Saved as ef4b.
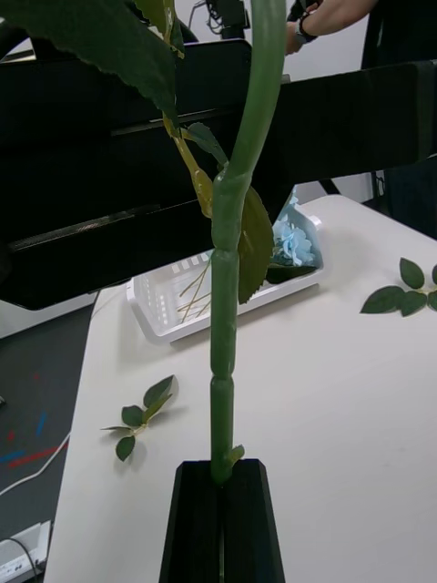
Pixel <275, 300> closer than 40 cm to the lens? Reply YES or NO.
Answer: NO.
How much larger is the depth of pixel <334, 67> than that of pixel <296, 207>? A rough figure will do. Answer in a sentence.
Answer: How much farther pixel <334, 67> is than pixel <296, 207> from the camera: 124 cm.
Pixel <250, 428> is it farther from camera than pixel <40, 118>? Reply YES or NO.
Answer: YES.
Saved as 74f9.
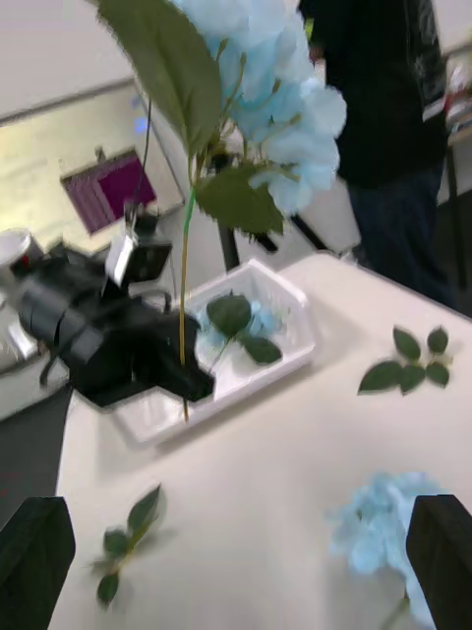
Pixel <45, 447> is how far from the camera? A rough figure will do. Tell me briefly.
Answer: Pixel <45, 447> sits 198 cm from the camera.
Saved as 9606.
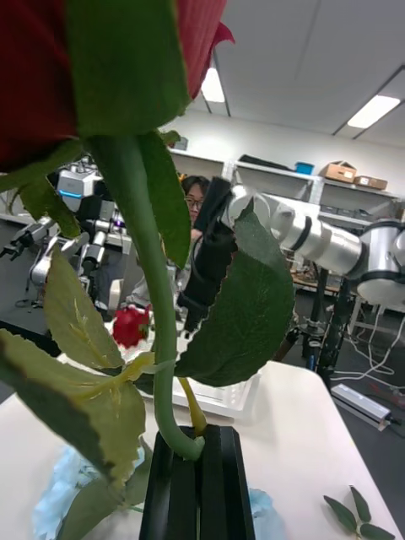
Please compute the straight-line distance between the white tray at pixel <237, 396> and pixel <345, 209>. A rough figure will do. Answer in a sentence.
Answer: Going straight from the white tray at pixel <237, 396> to pixel <345, 209> covers 493 cm.
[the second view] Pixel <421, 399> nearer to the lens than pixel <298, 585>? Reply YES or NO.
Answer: NO.
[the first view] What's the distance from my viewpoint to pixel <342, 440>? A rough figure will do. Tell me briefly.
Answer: Measured from the camera, pixel <342, 440> is 42 cm away.
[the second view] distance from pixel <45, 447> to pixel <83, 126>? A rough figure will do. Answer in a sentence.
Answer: The segment joining pixel <45, 447> and pixel <83, 126> has a length of 157 cm.
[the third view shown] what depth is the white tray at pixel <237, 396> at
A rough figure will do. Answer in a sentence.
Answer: The scene depth at the white tray at pixel <237, 396> is 79 cm.
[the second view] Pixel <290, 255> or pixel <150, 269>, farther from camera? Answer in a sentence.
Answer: Checking pixel <290, 255> against pixel <150, 269>, the farther from the camera turns out to be pixel <290, 255>.
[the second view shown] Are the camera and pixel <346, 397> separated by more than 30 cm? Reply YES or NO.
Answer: YES.
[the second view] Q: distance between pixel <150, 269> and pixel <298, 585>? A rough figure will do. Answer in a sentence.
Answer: The direct distance between pixel <150, 269> and pixel <298, 585> works out to 35 cm.
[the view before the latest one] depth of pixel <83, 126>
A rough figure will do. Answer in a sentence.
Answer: The estimated depth of pixel <83, 126> from the camera is 168 cm.
